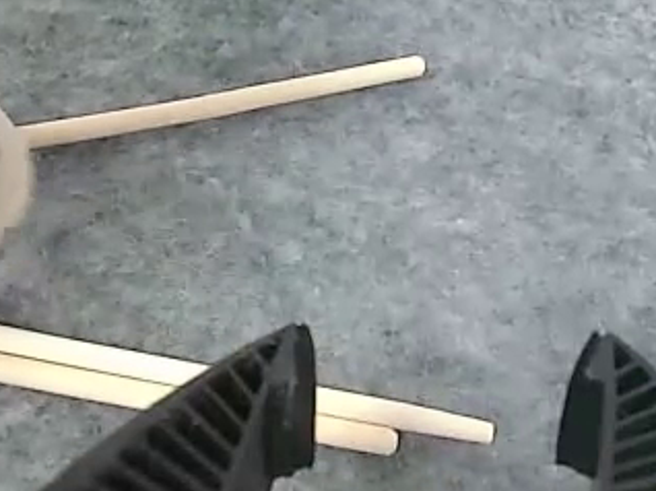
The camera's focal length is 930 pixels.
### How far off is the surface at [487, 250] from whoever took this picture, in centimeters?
approx. 20.8 centimeters

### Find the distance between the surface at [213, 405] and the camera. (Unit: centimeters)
approx. 11.5 centimeters

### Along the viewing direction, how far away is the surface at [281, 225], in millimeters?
approx. 210 millimeters

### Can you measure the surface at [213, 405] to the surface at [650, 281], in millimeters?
approx. 125 millimeters

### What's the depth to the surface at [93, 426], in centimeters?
approx. 18.6 centimeters

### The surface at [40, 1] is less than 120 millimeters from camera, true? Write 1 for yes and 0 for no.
0

